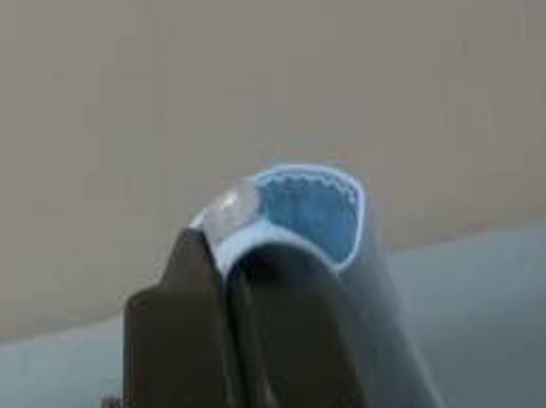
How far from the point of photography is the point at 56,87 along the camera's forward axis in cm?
62.1

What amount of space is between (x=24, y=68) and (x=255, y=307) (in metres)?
0.539

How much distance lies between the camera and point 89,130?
2.095ft

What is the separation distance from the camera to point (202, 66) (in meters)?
0.671

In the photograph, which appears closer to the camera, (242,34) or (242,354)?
(242,354)

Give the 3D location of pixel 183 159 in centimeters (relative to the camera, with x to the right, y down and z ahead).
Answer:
(-9.0, -3.3, 67.8)

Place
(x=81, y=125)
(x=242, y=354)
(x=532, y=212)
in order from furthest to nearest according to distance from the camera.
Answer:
1. (x=532, y=212)
2. (x=81, y=125)
3. (x=242, y=354)

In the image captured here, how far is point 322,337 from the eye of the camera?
125mm

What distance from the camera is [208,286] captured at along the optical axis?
0.136 metres

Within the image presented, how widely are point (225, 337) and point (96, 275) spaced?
0.564 metres

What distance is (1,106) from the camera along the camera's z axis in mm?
604

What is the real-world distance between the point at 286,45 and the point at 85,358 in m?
0.303

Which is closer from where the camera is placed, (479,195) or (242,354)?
(242,354)

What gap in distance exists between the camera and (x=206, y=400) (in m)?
0.108

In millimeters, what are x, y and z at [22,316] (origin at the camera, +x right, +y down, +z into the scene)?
(-245, 82, 639)

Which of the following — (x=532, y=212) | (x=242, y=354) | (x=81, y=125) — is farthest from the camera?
(x=532, y=212)

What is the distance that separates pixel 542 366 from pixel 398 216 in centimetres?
17.7

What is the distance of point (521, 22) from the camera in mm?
797

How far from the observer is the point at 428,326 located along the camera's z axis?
674mm

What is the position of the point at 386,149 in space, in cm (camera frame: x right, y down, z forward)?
(11.4, -4.2, 75.8)

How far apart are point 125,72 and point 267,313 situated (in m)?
0.545

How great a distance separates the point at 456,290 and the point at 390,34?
20.4 cm

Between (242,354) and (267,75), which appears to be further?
(267,75)
